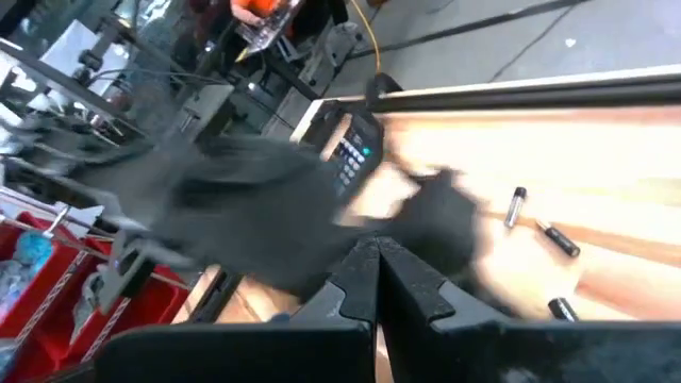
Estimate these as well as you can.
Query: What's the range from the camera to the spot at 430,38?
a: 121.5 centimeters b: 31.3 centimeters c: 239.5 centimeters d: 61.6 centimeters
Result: c
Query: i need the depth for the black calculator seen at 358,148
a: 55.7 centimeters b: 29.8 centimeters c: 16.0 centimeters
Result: a
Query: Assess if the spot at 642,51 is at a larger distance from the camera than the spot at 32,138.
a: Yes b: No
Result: a
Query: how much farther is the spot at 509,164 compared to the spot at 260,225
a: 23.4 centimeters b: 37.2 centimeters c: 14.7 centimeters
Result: a
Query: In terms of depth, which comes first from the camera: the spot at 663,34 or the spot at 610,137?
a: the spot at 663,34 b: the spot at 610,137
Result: b
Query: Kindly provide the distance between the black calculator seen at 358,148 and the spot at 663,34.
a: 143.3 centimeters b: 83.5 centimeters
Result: a
